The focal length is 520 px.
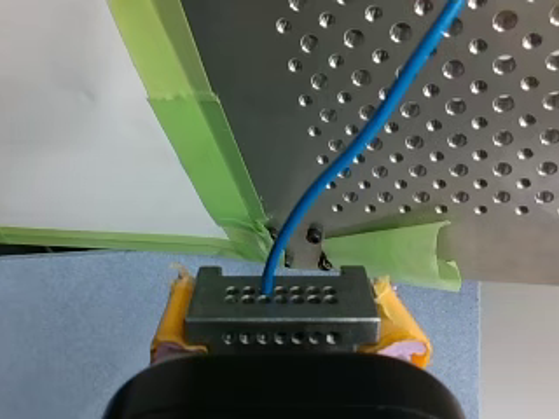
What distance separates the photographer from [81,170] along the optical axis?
14.86 inches

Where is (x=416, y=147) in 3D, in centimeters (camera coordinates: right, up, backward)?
(7.1, 3.2, -27.5)

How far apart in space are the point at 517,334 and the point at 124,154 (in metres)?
0.36

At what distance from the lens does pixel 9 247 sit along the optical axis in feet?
1.63

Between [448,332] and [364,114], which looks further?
[448,332]

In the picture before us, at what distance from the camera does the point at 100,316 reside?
50.8cm

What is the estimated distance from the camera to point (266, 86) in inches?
10.59

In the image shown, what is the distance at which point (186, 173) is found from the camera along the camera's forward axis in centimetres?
34.3

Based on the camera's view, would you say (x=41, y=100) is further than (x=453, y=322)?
No

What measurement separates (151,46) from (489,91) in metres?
0.17

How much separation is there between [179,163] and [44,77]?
0.304ft

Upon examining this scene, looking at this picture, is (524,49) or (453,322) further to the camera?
(453,322)

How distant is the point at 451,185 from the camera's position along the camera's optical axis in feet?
0.95

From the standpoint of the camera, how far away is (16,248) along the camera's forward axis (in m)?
0.49

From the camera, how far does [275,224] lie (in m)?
0.36

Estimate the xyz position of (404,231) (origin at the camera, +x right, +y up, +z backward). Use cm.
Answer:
(7.7, -1.4, -32.5)

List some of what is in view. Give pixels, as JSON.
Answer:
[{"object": "thin blue cable", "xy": [365, 135]}]

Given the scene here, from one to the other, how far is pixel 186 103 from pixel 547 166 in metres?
0.19
